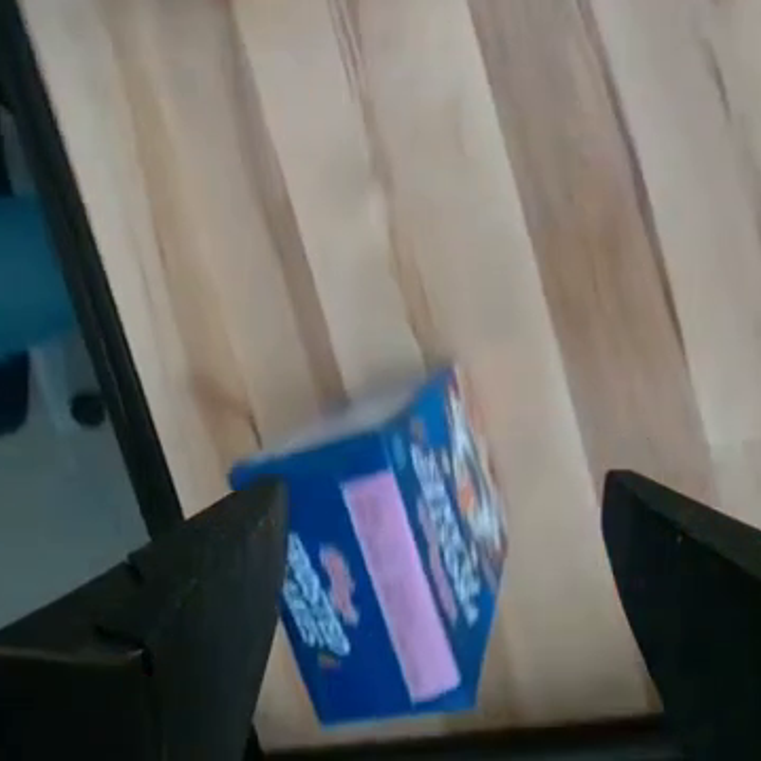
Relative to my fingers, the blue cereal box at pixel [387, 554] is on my left.
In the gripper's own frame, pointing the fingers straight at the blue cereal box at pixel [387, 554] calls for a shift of 1.1cm left and 3.9cm down.
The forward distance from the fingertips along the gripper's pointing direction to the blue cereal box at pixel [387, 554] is 4.1cm.
